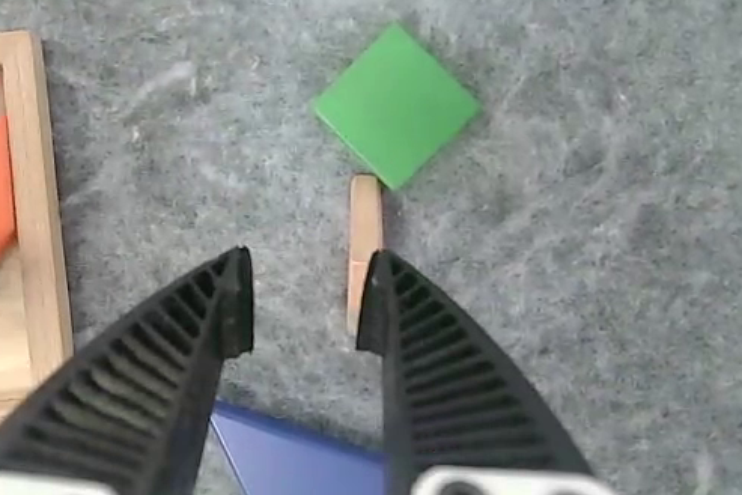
**Question:** At what distance from the camera does the green square at pixel <398, 104> appear? (Unit: cm)
**Answer:** 19.8 centimeters.

**Question:** Width of the green square at pixel <398, 104> please. (Unit: cm)
**Answer:** 3.5 centimeters.

**Question:** From the camera, how far is the blue triangle at pixel <300, 467>? (Unit: cm)
**Answer:** 19.6 centimeters.

